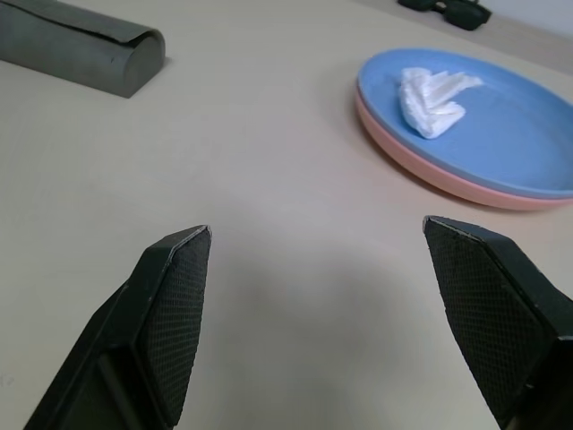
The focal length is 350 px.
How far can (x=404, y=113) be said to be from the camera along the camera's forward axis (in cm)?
27.6

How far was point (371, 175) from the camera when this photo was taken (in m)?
0.247

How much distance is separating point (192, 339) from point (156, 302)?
22mm

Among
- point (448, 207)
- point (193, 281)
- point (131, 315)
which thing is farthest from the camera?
point (448, 207)

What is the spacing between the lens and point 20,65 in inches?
10.46

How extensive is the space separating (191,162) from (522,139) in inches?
10.80

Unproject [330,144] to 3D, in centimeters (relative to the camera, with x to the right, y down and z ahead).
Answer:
(3.5, -5.1, 26.4)

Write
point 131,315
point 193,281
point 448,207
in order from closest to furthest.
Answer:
point 131,315 → point 193,281 → point 448,207

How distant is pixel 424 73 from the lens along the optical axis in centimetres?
29.7

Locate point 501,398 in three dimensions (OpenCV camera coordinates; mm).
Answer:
(41, 35, 67)

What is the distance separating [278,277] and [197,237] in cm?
7.8

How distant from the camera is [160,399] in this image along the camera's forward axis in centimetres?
6.3

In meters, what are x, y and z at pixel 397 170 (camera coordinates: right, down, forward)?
(0.082, -0.031, 0.255)

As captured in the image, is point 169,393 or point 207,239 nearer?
point 169,393

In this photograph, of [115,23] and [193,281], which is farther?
[115,23]

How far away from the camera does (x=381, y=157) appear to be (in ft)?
0.864

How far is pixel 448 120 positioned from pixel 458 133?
23mm

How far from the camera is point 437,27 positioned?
1.712ft

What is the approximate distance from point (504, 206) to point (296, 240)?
0.137 meters

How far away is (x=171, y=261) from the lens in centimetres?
7.2

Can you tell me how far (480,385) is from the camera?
0.074 m

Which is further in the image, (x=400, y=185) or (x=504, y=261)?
(x=400, y=185)

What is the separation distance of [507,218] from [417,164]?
0.073m
